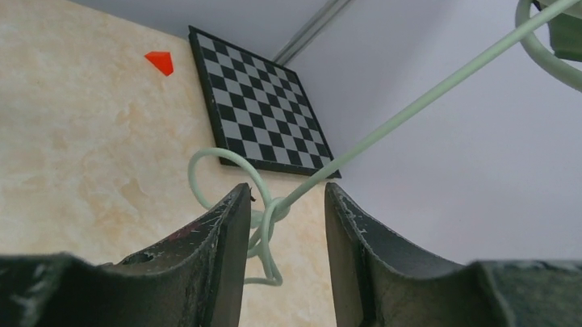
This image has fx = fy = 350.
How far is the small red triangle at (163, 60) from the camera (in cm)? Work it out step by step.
Physical size ≈ 4.1 cm
Edge pixels: (154, 52), (173, 69)
Size in pixels = √((173 - 154)² + (69 - 52)²) = 25 px
Depth = focal length · physical size / size in pixels = 350 · 4.1 / 25 = 57.4 cm
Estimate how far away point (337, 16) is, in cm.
84.7
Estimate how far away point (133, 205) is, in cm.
41.6
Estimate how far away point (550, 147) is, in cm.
57.1
